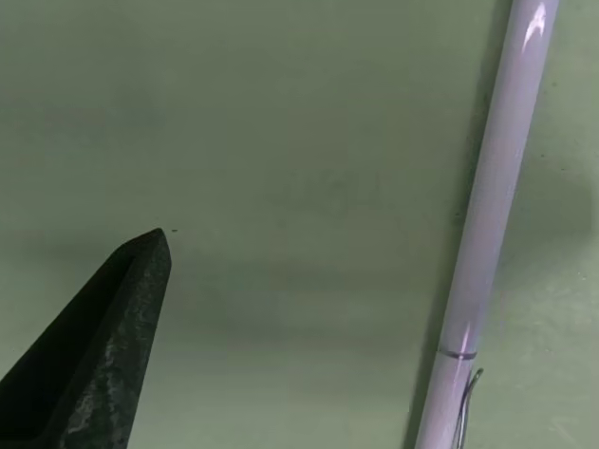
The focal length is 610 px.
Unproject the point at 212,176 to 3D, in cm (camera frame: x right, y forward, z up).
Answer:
(-1.9, 14.0, 1.1)

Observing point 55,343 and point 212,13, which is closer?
point 55,343

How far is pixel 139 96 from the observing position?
0.138 meters

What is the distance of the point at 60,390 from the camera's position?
8.3cm

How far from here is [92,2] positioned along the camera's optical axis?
0.441 feet

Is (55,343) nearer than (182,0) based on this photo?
Yes

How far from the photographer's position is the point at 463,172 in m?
0.136

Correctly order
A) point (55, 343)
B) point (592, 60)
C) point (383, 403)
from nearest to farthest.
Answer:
point (55, 343) → point (592, 60) → point (383, 403)

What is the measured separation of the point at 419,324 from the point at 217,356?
0.163 feet

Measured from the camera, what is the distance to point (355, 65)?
133 millimetres

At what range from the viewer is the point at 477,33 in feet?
0.424

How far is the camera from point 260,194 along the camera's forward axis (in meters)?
0.140

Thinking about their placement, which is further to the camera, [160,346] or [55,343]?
[160,346]

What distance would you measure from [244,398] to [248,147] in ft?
0.203

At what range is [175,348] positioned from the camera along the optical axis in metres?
0.150

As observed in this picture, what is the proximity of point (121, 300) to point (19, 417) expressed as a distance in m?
0.025

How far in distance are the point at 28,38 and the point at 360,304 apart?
0.092 meters

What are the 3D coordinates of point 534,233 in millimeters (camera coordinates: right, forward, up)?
(54, 137, -2)

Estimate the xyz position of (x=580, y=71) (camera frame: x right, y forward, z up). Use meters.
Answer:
(0.060, 0.129, 0.033)

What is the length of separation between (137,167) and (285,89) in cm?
3.7

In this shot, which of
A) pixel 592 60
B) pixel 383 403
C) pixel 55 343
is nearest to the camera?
pixel 55 343

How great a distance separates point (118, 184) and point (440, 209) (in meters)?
0.073

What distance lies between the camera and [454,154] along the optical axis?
13.5cm
